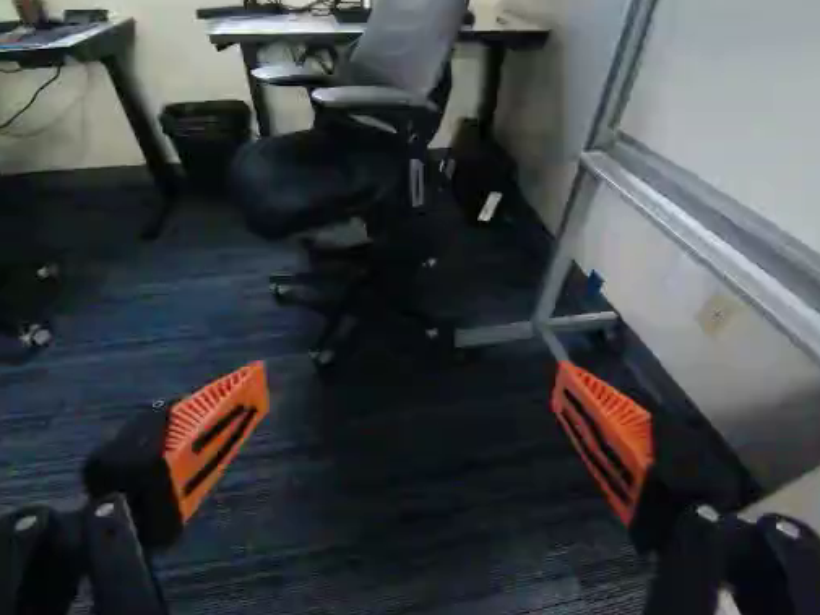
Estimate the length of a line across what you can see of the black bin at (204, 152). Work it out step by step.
Physical size ~ 41.9 cm
Opposite edges: (204, 103), (204, 193)
Apparent size = 193 - 103 = 90 px
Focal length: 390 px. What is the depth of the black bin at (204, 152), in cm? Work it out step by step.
Depth = focal length * physical size / apparent size = 390 * 41.9 / 90 = 181.6 cm
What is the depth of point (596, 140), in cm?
81.4
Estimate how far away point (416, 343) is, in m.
1.262
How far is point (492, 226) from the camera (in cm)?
181.9
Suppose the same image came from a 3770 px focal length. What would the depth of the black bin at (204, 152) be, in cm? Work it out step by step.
Depth = focal length * physical size / apparent size = 3770 * 41.9 / 90 = 1755.1 cm
